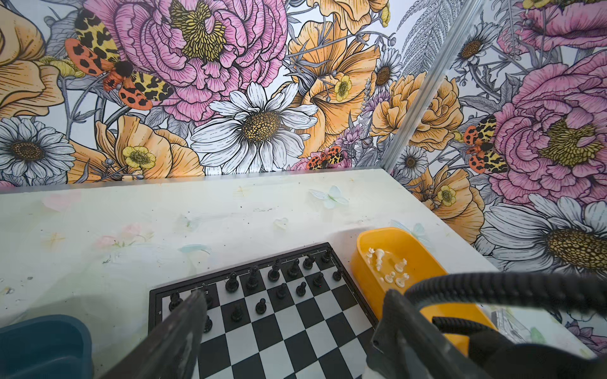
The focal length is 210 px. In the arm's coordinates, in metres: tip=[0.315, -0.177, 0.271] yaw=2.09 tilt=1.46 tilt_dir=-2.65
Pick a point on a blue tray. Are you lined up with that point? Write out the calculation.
Blue tray: pixel (45, 345)
Where the gripper would land, going straight down: below the image
Offset right in the image ≈ -0.221 m
Offset up in the image ≈ 0.055 m
Image right, in the arm's axes = (cos(yaw), sin(yaw)) = (cos(2.09), sin(2.09)) = (-0.496, 0.868)
Image up, in the arm's axes = (-sin(yaw), cos(yaw)) = (-0.868, -0.496)
Move = offset right * image right + offset up * image up = -0.221 * (-0.496, 0.868) + 0.055 * (-0.868, -0.496) = (0.062, -0.219) m
Target = tip + move = (0.315, -0.177) + (0.062, -0.219) = (0.377, -0.396) m
Length of the move = sqrt(0.062^2 + (-0.219)^2) = 0.228 m
Lined up (within 0.02 m)? 0.228 >= 0.02, so no
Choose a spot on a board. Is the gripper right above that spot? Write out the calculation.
Board: pixel (308, 338)
Where the gripper would land, going straight down: below the image
Offset right in the image ≈ 0.079 m
Offset up in the image ≈ 0.088 m
Image right, in the arm's axes = (cos(yaw), sin(yaw)) = (cos(2.09), sin(2.09)) = (-0.496, 0.868)
Image up, in the arm's axes = (-sin(yaw), cos(yaw)) = (-0.868, -0.496)
Move = offset right * image right + offset up * image up = 0.079 * (-0.496, 0.868) + 0.088 * (-0.868, -0.496) = (-0.116, 0.025) m
Target = tip + move = (0.315, -0.177) + (-0.116, 0.025) = (0.199, -0.152) m
Length of the move = sqrt((-0.116)^2 + 0.025^2) = 0.119 m
Lined up (within 0.02 m)? 0.119 >= 0.02, so no
